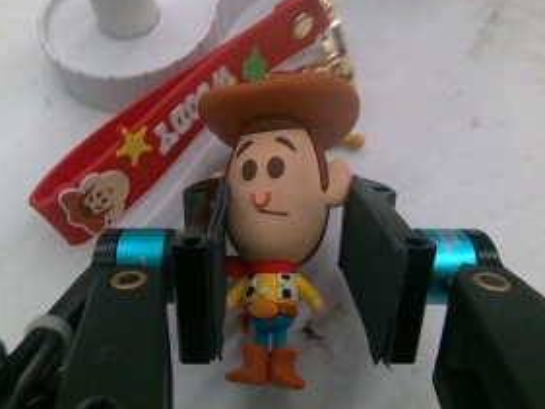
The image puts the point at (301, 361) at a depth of 4.1in.
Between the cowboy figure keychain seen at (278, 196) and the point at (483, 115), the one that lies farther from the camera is the point at (483, 115).
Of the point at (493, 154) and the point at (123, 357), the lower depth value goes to the point at (123, 357).
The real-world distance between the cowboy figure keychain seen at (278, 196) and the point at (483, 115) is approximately 3.6in.
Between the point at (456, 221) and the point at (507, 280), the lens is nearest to the point at (507, 280).
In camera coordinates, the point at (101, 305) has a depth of 2.3in.
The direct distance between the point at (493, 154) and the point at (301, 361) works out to 3.4in.
